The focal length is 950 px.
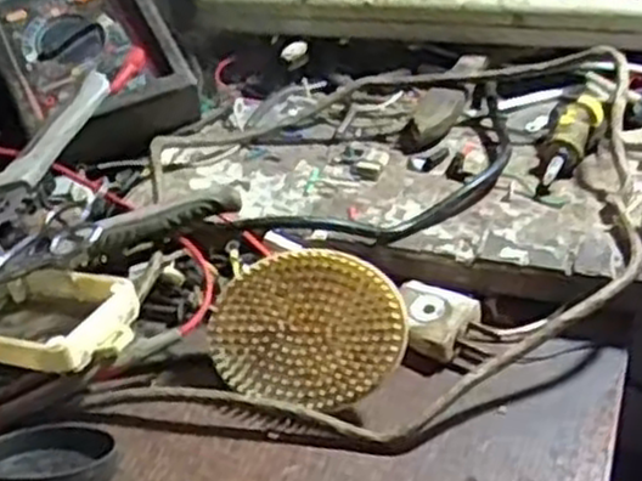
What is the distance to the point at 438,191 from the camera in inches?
21.96

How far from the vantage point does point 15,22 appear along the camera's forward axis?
2.041ft

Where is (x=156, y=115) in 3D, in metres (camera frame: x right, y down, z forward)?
(-0.104, -0.079, 0.597)

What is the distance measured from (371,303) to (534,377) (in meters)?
0.09

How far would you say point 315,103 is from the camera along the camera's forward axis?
0.65 meters

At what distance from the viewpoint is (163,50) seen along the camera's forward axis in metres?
0.61

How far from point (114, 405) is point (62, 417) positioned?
0.080 feet

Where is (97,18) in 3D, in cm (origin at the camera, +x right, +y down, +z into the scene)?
(-14.9, -14.8, 63.2)

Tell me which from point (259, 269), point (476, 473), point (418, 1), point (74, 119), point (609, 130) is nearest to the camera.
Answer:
point (476, 473)

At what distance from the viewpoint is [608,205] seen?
0.53 meters

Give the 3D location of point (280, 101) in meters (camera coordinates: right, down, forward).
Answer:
(-0.028, -0.097, 0.662)

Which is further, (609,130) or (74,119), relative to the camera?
(609,130)

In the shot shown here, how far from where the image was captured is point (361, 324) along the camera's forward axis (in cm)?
44.4

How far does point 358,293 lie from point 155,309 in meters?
0.12

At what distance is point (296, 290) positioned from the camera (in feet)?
1.49

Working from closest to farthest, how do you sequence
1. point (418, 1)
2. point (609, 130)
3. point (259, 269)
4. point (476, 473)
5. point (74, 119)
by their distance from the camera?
point (476, 473) < point (259, 269) < point (74, 119) < point (609, 130) < point (418, 1)

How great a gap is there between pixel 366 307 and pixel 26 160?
0.21 metres

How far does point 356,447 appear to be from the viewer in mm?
422

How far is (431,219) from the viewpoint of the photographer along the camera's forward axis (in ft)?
1.72

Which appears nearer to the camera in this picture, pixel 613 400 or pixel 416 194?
pixel 613 400

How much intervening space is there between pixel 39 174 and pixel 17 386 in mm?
138

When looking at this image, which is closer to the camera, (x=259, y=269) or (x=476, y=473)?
(x=476, y=473)
